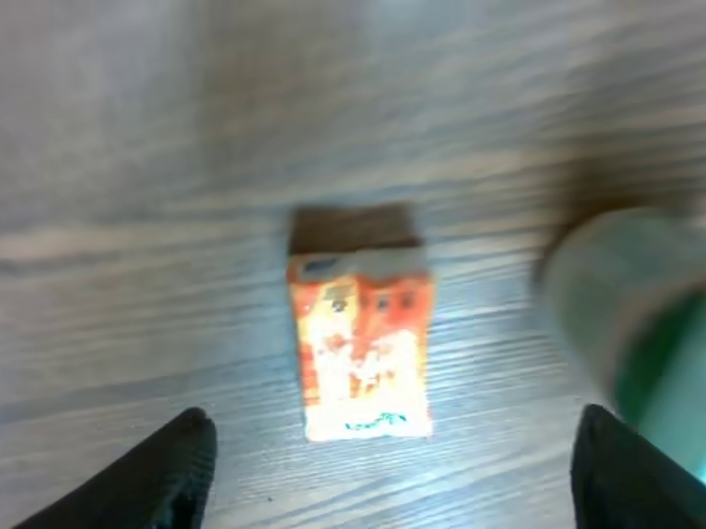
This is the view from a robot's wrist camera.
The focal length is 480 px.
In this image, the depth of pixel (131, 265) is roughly 180 mm.
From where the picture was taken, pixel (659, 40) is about 152 mm away.
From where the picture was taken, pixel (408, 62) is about 152 mm away.
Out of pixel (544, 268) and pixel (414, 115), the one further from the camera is pixel (544, 268).
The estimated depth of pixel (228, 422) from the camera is 219 mm.
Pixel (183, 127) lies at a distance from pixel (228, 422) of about 131 mm.
